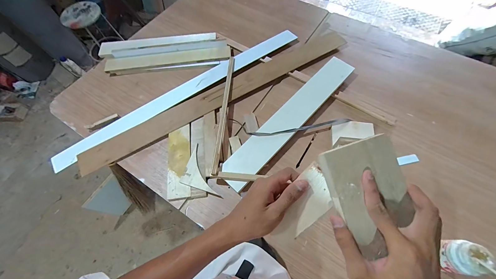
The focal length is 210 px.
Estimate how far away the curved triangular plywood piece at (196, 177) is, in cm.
73.3
